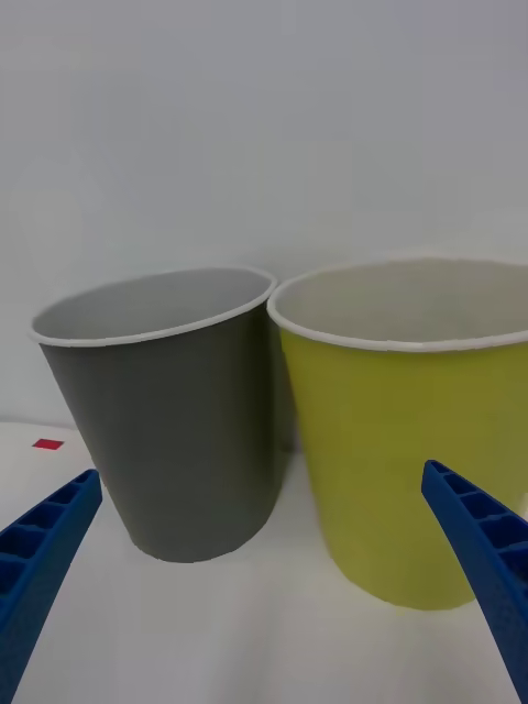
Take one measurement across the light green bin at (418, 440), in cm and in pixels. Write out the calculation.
True size ≈ 28.4 cm
Edges: (398, 262), (398, 605)
Apparent size = 605 - 262 = 343 px
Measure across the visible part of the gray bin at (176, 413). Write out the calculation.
True size ≈ 28.5 cm
Edges: (149, 277), (189, 562)
Apparent size = √((189 - 149)² + (562 - 277)²) = 288 px
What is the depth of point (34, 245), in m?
0.52
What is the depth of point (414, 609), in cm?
32.8
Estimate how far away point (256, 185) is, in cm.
40.2
